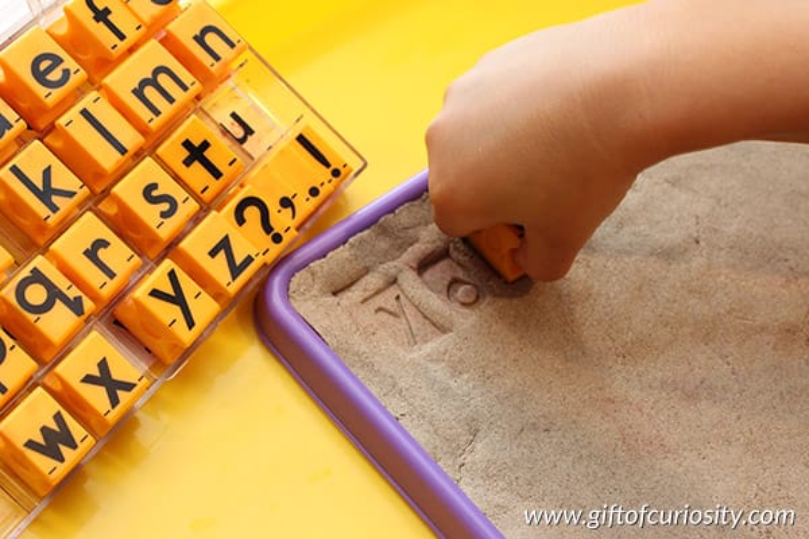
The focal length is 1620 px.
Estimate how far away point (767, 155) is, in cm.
69.1
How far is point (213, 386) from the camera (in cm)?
62.0
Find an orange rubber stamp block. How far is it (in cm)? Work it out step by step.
Position in the image: (97, 383)
Edge pixels: (65, 356), (130, 408)
Apparent size = sqrt((130 - 65)^2 + (408 - 356)^2) = 83 px
Actual size ≈ 3.0 cm
Depth = focal length * actual size / apparent size = 1620 * 3.0 / 83 = 58.6 cm
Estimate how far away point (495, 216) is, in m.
0.608
